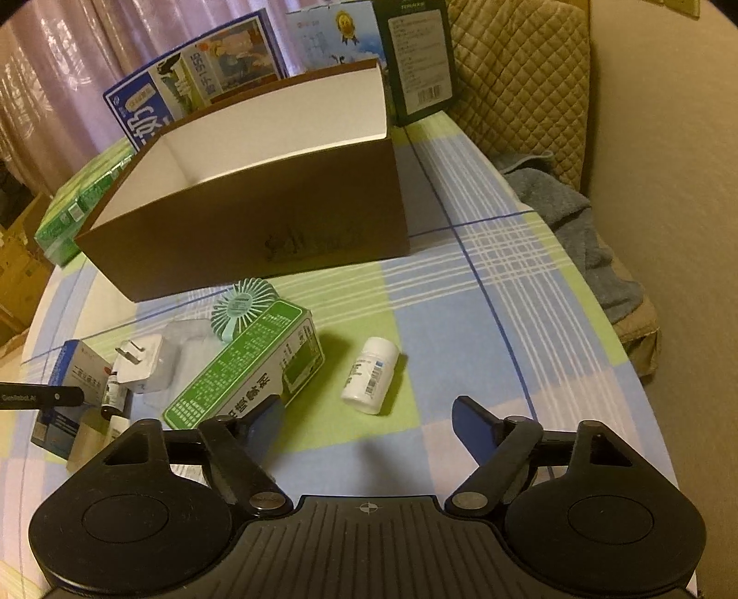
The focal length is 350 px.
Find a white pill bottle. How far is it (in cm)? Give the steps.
Position in the image: (369, 376)
Endpoints: (357, 410), (385, 338)
Span in pixels = √((385 - 357)² + (410 - 338)²) = 77 px
Real span ≈ 5.1 cm
Depth = focal length × real span / span in pixels = 350 × 5.1 / 77 = 23.2 cm
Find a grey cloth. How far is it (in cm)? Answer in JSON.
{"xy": [581, 231], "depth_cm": 56.7}
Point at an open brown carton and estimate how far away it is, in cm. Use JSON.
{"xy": [258, 231], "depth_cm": 27.3}
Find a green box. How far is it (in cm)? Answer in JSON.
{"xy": [249, 373], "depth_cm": 19.2}
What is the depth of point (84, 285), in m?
0.42
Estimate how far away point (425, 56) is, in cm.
37.1
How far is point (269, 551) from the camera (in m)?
0.04
